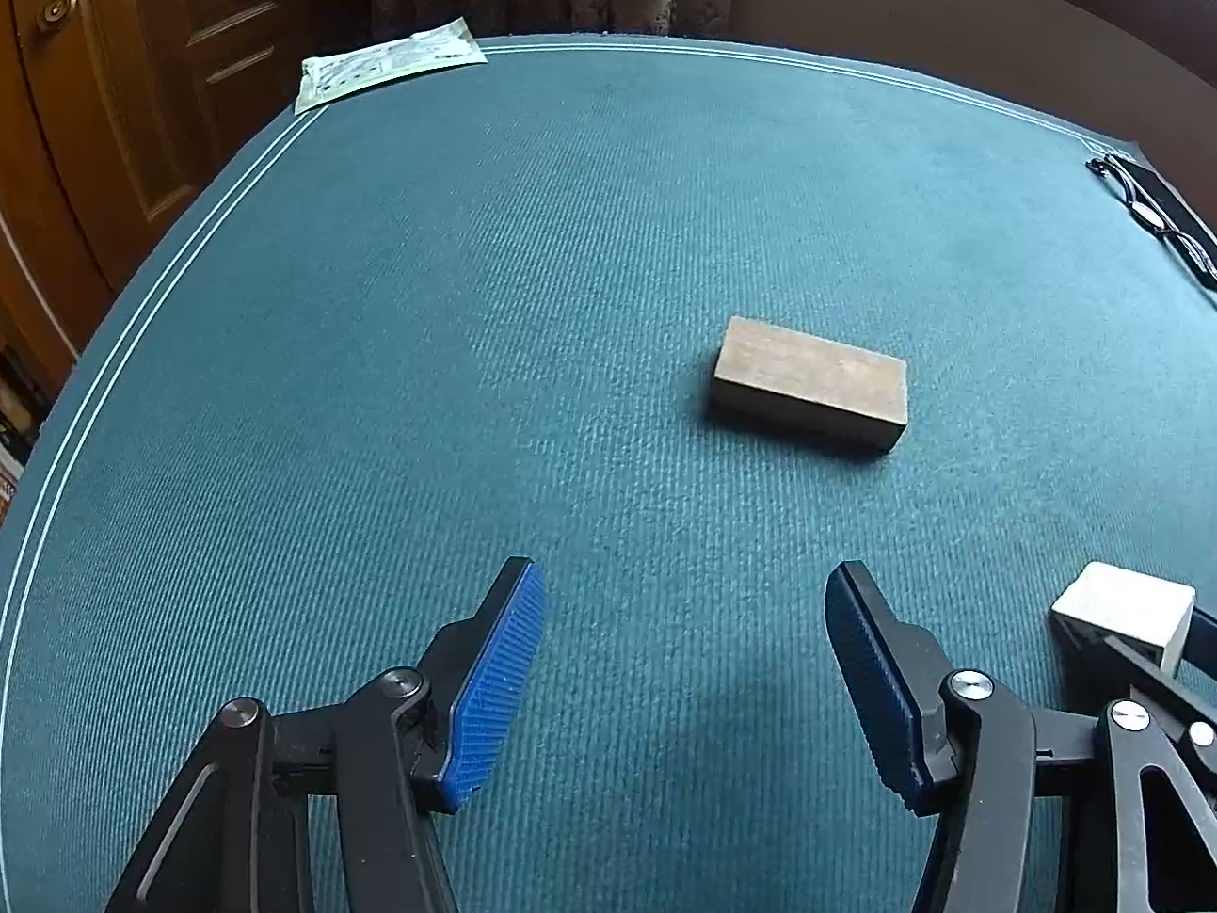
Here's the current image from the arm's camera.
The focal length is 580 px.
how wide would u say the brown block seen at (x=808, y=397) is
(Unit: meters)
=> About 0.031 meters, judging by the image.
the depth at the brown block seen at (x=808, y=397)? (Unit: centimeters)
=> 16.5 centimeters from the camera.
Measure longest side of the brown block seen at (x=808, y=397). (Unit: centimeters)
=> About 6.0 centimeters, I think.
